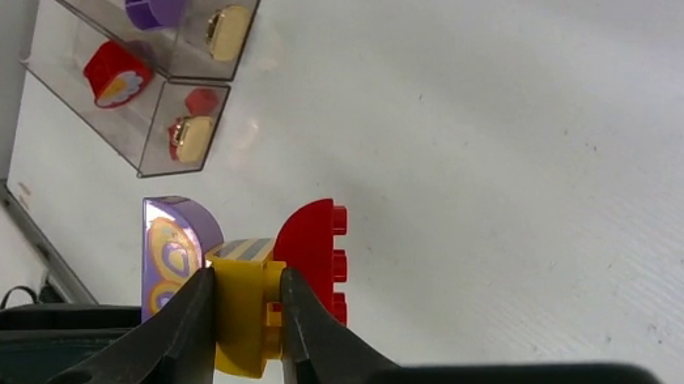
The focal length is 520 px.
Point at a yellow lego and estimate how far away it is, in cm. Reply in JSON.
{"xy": [247, 273], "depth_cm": 13.7}
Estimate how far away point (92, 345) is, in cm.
15.7
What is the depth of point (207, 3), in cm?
34.3
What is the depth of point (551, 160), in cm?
27.1
